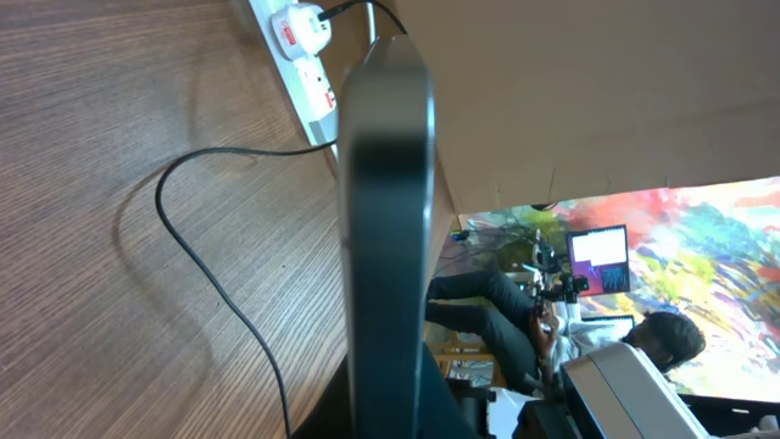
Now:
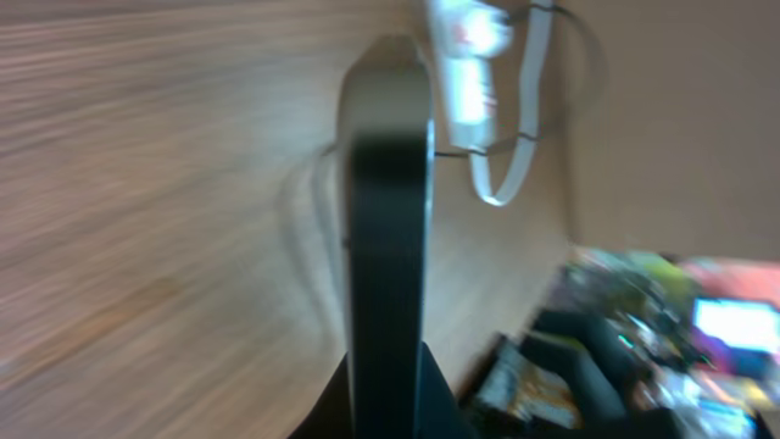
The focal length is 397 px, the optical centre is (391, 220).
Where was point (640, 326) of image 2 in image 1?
[533, 271]
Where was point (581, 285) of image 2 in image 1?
[476, 247]
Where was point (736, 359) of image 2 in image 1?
[604, 275]
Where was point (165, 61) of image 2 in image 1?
out of view
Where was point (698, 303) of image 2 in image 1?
[572, 239]
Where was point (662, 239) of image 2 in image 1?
[523, 192]
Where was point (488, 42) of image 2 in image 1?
[315, 39]
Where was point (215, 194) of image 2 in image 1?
[21, 249]
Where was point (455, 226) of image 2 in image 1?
[329, 221]
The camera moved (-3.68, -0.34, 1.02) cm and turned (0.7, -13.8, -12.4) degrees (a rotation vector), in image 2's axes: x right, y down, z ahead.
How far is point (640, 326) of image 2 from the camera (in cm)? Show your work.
Match in image 1: (533, 271)
Lens distortion: small
Without the rotation = (533, 271) rotated by (-0.7, 13.8, 12.4) degrees = (636, 327)
Disparity in x = 636 - 640 = -4 px, too small to triangulate
Depth by eye ≈ 190.0 cm
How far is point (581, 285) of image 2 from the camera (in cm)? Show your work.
Match in image 1: (476, 247)
Lens distortion: small
Without the rotation = (476, 247) rotated by (-0.7, 13.8, 12.4) degrees = (574, 284)
Disparity in x = 574 - 581 = -7 px, too small to triangulate
Depth by eye ≈ 230.0 cm
